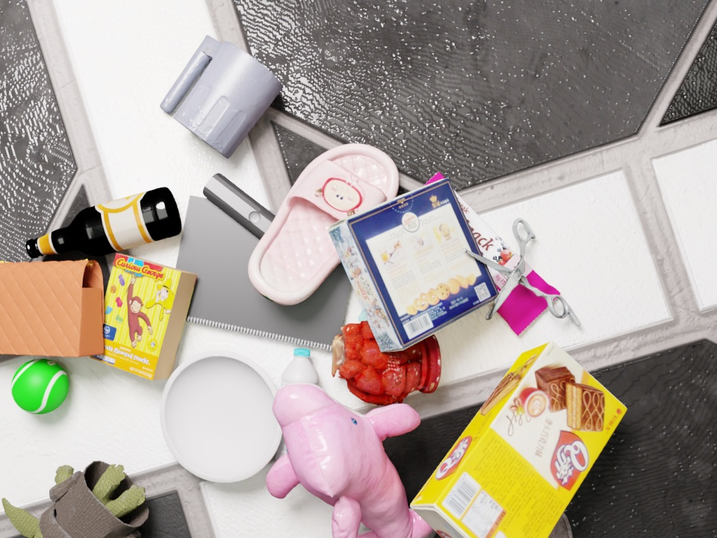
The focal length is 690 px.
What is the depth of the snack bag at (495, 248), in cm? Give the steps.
Edge pixels: (426, 183), (548, 305)
Actual span ≈ 19.6 cm
Span in the image = √((548 - 426)² + (305 - 183)²) = 173 px
Distance from the camera = focal length · actual span / span in the image = 690 · 19.6 / 173 = 78.2 cm
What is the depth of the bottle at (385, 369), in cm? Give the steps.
Edge pixels: (332, 362), (441, 362)
Actual span ≈ 12.1 cm
Span in the image = 441 - 332 = 109 px
Distance from the camera = focal length · actual span / span in the image = 690 · 12.1 / 109 = 76.6 cm
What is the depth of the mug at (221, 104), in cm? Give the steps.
Edge pixels: (250, 55), (191, 131)
Actual span ≈ 11.1 cm
Span in the image = √((250 - 191)² + (131 - 55)²) = 96 px
Distance from the camera = focal length · actual span / span in the image = 690 · 11.1 / 96 = 79.8 cm
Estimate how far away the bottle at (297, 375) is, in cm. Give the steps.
Edge pixels: (309, 349), (280, 453)
Actual span ≈ 12.5 cm
Span in the image = √((309 - 280)² + (453 - 349)²) = 108 px
Distance from the camera = focal length · actual span / span in the image = 690 · 12.5 / 108 = 79.9 cm
